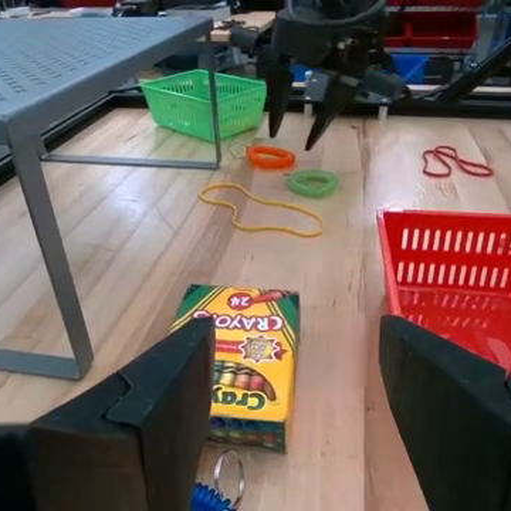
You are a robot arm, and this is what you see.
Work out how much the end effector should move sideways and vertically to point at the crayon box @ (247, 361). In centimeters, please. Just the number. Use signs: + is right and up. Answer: [-1.6, -7.8]
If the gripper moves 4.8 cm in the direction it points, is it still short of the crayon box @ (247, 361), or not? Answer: yep
